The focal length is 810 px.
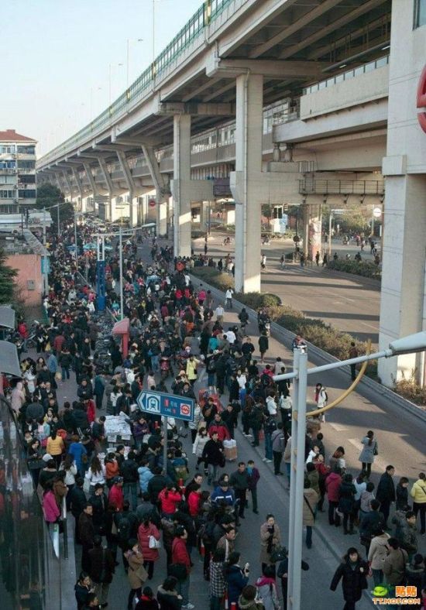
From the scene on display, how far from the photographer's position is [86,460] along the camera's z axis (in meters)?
13.4

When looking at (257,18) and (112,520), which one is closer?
(112,520)

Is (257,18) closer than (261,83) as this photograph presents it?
Yes

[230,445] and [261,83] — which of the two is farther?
[261,83]

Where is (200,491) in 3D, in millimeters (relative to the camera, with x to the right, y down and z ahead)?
(-170, 2645, 11383)

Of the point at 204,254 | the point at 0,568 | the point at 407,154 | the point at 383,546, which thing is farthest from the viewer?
the point at 204,254

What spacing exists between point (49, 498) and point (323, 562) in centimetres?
397

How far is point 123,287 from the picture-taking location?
35.5 metres

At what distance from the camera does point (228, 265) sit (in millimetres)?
47781

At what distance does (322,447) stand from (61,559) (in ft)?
16.2

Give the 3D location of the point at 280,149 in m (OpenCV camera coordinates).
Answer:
(3.16, -7.28, 37.56)

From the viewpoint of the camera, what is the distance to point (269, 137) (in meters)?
38.3

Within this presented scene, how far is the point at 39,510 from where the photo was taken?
6523 mm

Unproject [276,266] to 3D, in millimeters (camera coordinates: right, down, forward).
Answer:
(4313, -2588, 54344)

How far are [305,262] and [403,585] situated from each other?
45437mm

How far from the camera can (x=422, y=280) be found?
67.8 ft

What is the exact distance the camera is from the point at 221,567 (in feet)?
31.4

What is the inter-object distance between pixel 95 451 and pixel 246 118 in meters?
24.4

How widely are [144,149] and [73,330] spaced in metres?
49.9

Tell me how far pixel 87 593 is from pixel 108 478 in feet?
12.1

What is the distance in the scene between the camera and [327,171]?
3622 centimetres

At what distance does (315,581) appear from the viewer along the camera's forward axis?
1092cm

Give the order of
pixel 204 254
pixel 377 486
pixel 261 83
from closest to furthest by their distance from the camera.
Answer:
pixel 377 486 < pixel 261 83 < pixel 204 254
